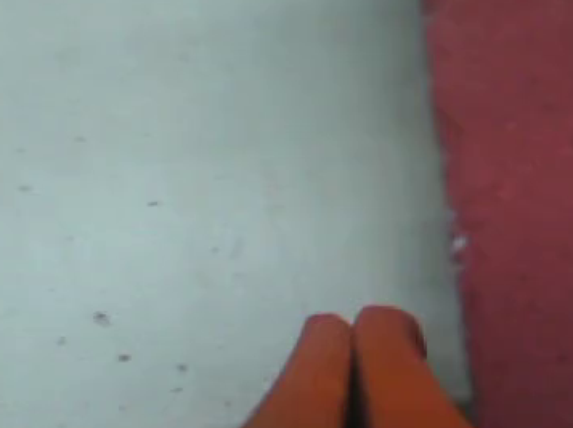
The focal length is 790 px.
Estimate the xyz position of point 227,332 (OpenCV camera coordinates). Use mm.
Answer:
(-12, 24, 165)

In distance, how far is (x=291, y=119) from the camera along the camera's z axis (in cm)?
15.0

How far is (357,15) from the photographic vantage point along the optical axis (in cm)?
14.2

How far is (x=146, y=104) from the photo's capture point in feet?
0.510

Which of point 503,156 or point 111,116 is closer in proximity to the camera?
point 503,156

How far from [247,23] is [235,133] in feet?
0.070

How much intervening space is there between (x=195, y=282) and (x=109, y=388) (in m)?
0.031

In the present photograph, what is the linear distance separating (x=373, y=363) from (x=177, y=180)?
7.2 centimetres

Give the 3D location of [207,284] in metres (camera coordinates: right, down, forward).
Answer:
(-0.016, 0.014, 0.163)

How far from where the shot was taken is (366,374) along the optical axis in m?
0.097

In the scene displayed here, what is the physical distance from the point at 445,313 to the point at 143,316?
0.062 meters

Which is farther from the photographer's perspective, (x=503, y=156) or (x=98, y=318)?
(x=98, y=318)

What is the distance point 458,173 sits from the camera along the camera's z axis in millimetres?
108

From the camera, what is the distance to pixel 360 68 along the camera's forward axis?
5.68 inches

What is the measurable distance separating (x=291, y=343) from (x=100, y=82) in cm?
6.4

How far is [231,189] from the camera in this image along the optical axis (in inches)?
6.15

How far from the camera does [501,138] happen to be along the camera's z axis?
10.6 cm

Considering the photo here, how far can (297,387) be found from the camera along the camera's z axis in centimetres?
9.4

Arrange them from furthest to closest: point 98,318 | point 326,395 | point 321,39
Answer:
point 98,318
point 321,39
point 326,395

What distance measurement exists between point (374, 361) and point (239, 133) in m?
0.066

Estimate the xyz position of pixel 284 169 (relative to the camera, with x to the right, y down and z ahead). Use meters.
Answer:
(0.000, -0.009, 0.153)

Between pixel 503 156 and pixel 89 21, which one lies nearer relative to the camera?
pixel 503 156

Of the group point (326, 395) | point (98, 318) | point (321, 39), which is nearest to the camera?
point (326, 395)
